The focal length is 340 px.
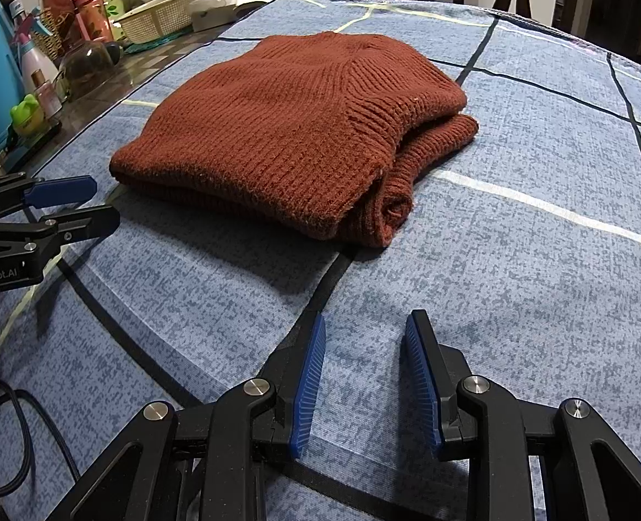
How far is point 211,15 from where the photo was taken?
0.465 m

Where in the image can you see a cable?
[29,445]

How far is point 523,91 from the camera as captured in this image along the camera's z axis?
212mm

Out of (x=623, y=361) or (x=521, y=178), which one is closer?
(x=623, y=361)

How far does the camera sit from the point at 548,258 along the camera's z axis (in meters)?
0.127

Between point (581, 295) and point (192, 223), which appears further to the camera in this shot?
point (192, 223)

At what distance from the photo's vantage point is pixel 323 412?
0.107 m

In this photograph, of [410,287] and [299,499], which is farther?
[410,287]

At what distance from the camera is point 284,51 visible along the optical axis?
0.236 meters

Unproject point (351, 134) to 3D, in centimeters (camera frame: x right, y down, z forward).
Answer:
(1.2, -5.2, 13.3)

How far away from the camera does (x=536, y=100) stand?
202mm

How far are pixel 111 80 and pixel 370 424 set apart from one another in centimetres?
59.0

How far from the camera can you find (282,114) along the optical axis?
157 millimetres

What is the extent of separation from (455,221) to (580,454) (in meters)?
0.117

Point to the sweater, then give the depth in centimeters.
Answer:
(299, 126), 14.4 centimeters

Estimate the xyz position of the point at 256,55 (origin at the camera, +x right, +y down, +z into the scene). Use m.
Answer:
(-0.058, -0.165, 0.238)

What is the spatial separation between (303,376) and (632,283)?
153 mm

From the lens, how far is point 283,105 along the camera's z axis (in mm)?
166

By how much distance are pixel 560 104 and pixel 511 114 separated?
60 millimetres
